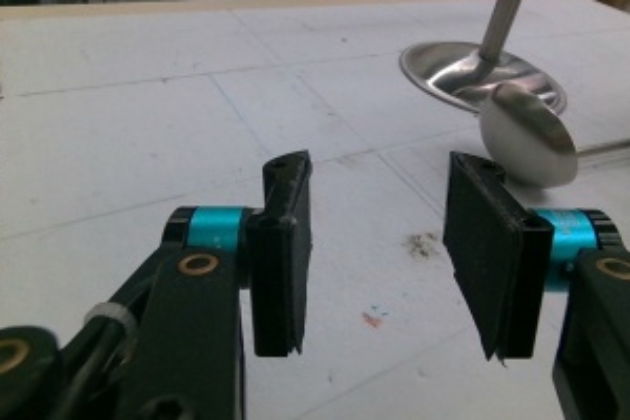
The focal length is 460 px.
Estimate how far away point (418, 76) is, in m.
0.384
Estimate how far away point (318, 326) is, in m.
0.185
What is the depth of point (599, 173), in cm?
30.9
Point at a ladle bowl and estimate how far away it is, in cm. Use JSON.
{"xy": [528, 137], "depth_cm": 25.5}
